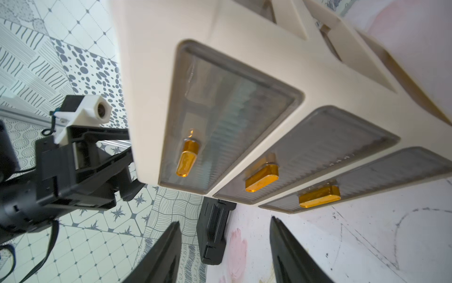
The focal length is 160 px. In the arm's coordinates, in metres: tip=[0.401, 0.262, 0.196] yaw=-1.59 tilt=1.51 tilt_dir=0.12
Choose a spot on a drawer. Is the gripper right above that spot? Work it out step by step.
Drawer: at (405, 170)
Spot straight below the gripper: (421, 275)
Offset right in the picture: about 0.058 m, ignoring height (the point only appears left of the landing spot because of the viewpoint)
Offset up in the picture: about 0.041 m
Picture right, in the arm's axes = (cos(yaw), sin(yaw)) = (cos(-1.59), sin(-1.59)) = (-0.019, -1.000)
Picture up, in the arm's axes = (-sin(yaw), cos(yaw)) = (1.000, -0.019)
Move = offset right * picture right + offset up * picture up = 0.058 * (-0.019, -1.000) + 0.041 * (1.000, -0.019) = (0.040, -0.059) m
Goal = tip + move = (0.401, 0.262) + (0.040, -0.059) = (0.441, 0.203) m
Length of the move = sqrt(0.040^2 + (-0.059)^2) = 0.071 m
Lined up (within 0.02 m)? 0.071 >= 0.02, so no
